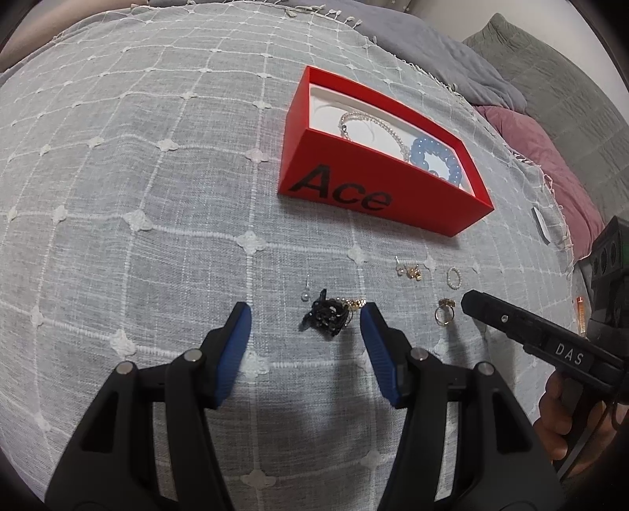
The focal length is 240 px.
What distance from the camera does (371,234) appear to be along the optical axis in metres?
0.175

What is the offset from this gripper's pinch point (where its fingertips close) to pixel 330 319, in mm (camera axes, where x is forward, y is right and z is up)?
(0, 15, -5)

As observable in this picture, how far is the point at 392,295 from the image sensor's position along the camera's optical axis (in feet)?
0.516

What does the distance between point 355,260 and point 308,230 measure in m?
0.037

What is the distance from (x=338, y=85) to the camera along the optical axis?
164mm

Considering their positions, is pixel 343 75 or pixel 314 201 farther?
pixel 343 75

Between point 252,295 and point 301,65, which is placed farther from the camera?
point 301,65

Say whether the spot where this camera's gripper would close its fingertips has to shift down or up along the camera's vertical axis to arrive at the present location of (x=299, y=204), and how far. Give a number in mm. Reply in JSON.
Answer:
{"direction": "up", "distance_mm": 64}

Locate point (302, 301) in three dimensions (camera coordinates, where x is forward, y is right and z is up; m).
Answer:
(0.136, -0.001, -0.031)

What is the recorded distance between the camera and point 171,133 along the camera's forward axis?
6.04 inches

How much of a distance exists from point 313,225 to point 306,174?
0.035 metres

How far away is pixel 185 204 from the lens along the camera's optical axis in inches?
5.34

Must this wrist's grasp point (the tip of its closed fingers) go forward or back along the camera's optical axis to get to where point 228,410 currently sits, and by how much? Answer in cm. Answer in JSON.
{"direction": "back", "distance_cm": 3.4}

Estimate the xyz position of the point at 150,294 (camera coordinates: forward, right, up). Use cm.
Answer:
(10.8, -8.1, -2.4)

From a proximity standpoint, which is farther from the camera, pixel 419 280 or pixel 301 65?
pixel 301 65

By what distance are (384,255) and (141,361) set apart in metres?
0.169

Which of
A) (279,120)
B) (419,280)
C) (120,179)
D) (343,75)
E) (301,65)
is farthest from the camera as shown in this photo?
(343,75)

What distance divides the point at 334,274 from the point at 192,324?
3.50 inches

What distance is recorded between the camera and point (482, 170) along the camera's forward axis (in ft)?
1.066

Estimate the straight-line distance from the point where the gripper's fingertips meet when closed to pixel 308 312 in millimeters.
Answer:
4

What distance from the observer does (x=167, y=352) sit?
0.100m

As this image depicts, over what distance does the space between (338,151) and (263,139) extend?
81 mm

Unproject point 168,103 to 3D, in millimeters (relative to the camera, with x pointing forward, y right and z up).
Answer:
(165, -123, 131)

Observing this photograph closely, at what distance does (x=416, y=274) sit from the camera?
0.172 metres

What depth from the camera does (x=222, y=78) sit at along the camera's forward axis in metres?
0.202

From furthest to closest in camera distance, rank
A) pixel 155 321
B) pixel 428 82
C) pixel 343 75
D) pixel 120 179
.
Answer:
pixel 428 82, pixel 343 75, pixel 120 179, pixel 155 321

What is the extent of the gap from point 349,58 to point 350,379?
497 mm
